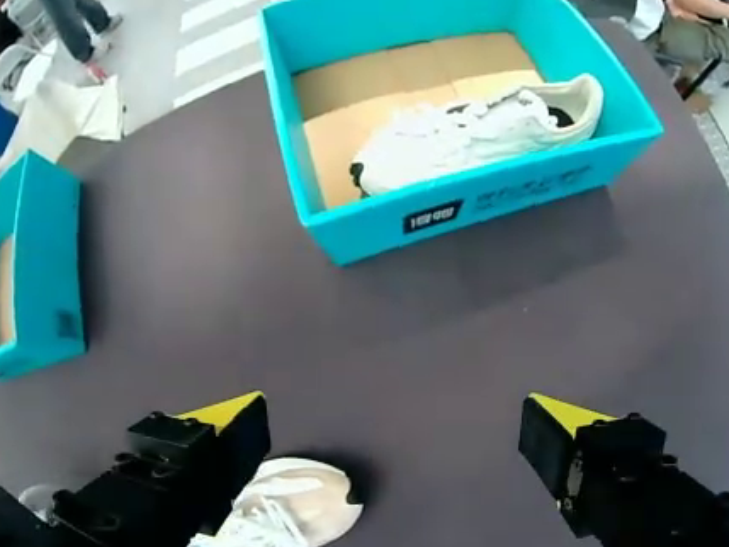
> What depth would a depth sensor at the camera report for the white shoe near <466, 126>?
Maybe 0.324 m.
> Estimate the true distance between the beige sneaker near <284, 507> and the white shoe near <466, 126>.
About 0.408 m apart.
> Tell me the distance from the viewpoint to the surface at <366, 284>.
It's about 0.390 m away.
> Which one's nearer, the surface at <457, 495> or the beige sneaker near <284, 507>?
It's the beige sneaker near <284, 507>.
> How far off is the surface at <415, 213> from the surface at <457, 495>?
I'd say 0.307 m.
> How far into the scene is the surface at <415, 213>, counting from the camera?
Close to 0.303 m.
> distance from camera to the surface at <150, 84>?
Roughly 1.534 m from the viewpoint.
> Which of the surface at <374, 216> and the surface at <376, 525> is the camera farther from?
My answer is the surface at <376, 525>.
